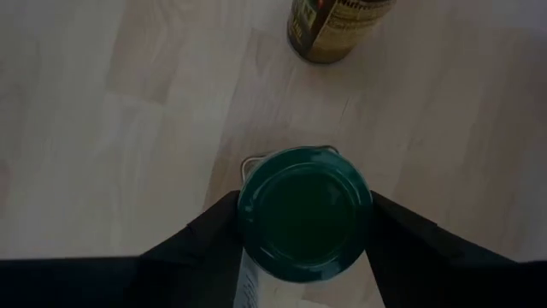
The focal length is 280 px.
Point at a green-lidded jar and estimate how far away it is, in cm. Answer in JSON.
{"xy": [304, 205], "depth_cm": 8.9}
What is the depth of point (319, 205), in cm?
8.9
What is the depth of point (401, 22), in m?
0.20
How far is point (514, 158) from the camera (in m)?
0.21
